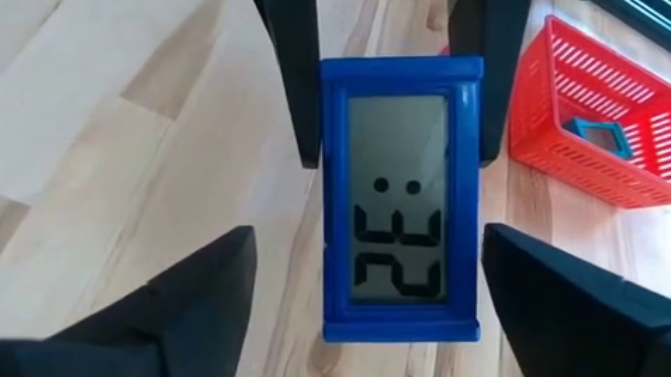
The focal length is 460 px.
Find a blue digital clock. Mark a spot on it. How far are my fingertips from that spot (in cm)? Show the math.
Where the fingertips would meet: at (381, 241), depth ≈ 10.9 cm
Blue digital clock: at (400, 100), depth ≈ 9.9 cm
Forward = object depth − fingertip depth = 9.9 − 10.9 = -1.0 cm
Right of the fingertips ≈ 0.3 cm
Down from the fingertips ≈ -3.2 cm
Distance = √(forward² + right² + down²) = √((-1.0)² + 0.3² + (-3.2)²) = 3.4 cm
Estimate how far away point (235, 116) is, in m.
0.267
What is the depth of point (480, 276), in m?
0.288
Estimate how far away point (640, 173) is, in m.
0.319
